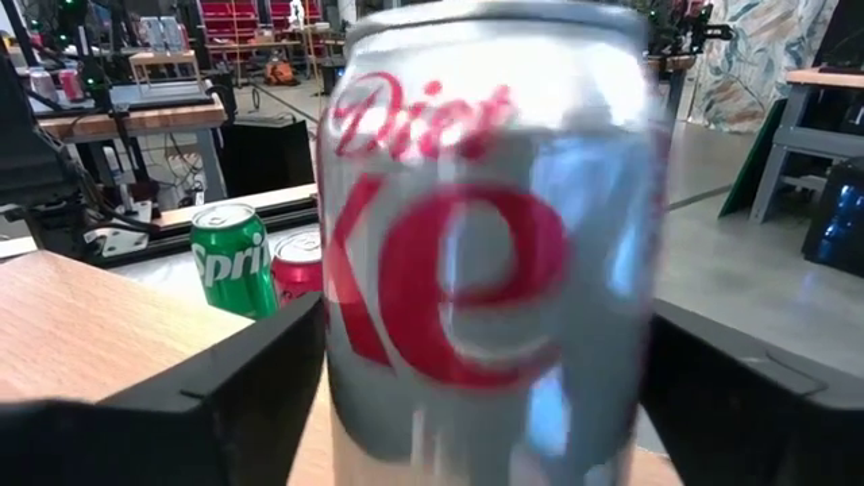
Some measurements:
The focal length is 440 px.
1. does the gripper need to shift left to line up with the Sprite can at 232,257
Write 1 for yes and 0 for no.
1
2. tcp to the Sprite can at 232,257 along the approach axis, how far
26.1 cm.
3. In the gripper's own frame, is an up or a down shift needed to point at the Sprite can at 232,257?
Down.
